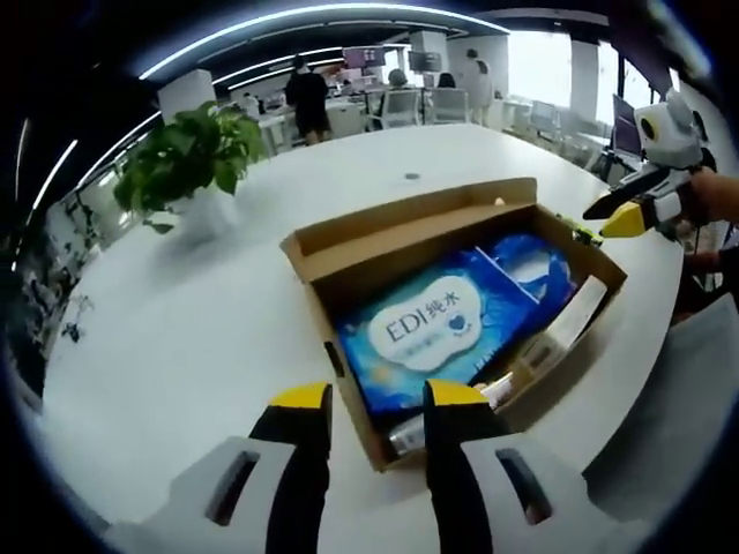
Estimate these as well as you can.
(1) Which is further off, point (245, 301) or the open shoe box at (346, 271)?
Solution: Point (245, 301) is the more distant one.
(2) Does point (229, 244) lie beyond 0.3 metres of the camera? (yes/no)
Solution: Yes
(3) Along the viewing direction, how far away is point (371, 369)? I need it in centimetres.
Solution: Approximately 19 centimetres.
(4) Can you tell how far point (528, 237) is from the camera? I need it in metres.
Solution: Around 0.25 metres.
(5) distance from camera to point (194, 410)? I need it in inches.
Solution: Roughly 8 inches from the viewpoint.
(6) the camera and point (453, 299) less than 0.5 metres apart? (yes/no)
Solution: Yes
